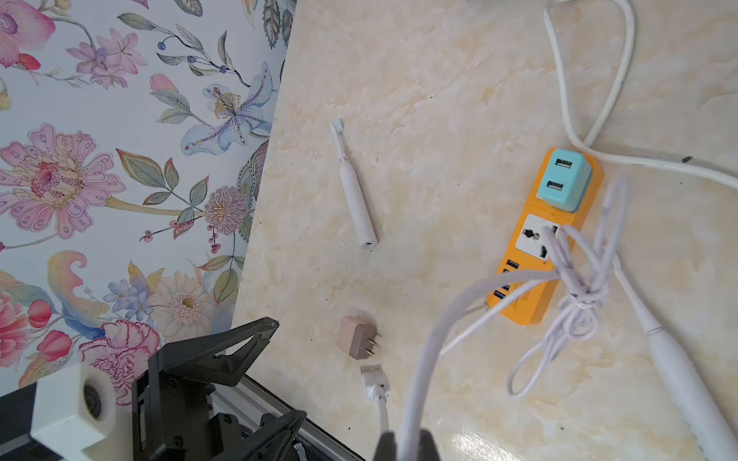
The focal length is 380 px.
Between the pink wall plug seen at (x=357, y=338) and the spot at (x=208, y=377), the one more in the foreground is the spot at (x=208, y=377).
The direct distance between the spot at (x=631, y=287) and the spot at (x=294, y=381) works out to 19 inches.
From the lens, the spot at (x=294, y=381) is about 24 inches away.
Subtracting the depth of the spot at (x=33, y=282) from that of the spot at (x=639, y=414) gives -12 inches.
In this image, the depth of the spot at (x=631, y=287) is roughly 12 inches.
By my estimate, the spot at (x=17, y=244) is 23 inches from the camera.
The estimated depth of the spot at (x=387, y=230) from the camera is 20 inches.
